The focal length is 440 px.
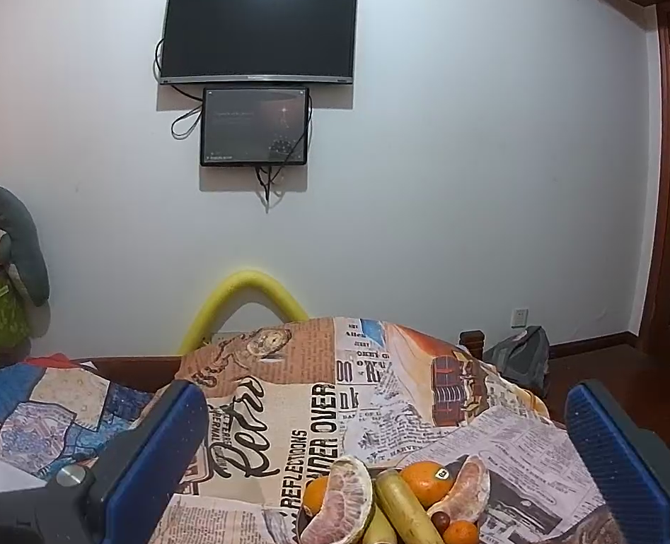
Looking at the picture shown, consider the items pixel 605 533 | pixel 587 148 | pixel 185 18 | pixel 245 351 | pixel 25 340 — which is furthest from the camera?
pixel 587 148

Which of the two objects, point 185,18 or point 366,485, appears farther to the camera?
point 185,18

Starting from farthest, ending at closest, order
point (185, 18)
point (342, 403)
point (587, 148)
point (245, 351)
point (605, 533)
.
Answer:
point (587, 148), point (185, 18), point (245, 351), point (342, 403), point (605, 533)

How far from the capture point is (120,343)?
1647 mm

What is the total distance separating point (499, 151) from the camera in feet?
5.76

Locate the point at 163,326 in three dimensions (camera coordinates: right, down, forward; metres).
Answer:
(-0.699, 0.222, 1.665)

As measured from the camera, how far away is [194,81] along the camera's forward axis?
4.627ft

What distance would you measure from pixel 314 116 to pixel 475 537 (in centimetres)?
151.9

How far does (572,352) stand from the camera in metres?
2.11

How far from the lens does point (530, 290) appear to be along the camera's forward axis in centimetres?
195.7

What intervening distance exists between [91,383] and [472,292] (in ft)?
5.14

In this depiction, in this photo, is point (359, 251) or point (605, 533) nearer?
point (605, 533)

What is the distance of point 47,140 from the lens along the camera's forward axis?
1409 millimetres

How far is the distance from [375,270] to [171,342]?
2.940ft

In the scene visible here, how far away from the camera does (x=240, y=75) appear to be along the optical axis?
4.697 feet

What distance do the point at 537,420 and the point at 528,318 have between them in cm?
150.5

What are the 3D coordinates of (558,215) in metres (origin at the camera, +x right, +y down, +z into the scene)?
(1.071, -0.271, 1.888)

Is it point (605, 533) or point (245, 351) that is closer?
point (605, 533)

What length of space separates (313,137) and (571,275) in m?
1.45

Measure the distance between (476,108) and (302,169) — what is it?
0.79 meters

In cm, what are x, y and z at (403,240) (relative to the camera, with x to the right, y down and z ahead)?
(28.2, -13.0, 177.5)

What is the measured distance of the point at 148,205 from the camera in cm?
155.4

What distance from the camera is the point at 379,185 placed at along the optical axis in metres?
1.70
